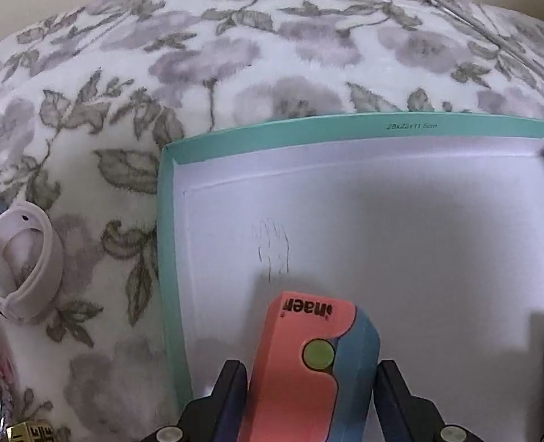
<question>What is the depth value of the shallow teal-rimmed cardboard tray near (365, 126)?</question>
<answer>15.2 cm.</answer>
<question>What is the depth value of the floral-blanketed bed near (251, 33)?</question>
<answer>22.4 cm.</answer>
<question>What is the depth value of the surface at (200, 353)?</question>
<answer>13.1 cm.</answer>
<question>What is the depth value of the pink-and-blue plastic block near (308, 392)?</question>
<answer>9.9 cm.</answer>
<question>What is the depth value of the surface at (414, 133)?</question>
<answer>15.8 cm.</answer>
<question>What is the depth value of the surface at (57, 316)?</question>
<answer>14.2 cm.</answer>
